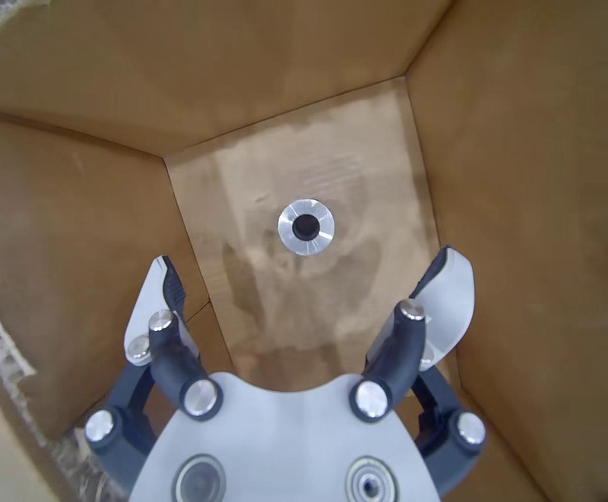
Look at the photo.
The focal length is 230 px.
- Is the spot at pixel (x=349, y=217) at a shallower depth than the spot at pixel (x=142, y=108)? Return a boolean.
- false
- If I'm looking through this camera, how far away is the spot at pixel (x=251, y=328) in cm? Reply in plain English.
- Its depth is about 22.1 centimeters.
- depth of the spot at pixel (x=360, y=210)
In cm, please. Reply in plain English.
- Maybe 19.4 centimeters.
